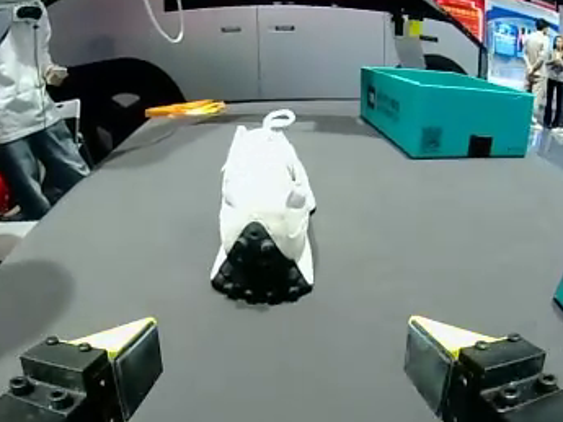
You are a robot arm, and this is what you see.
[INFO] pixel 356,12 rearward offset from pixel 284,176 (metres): 2.1
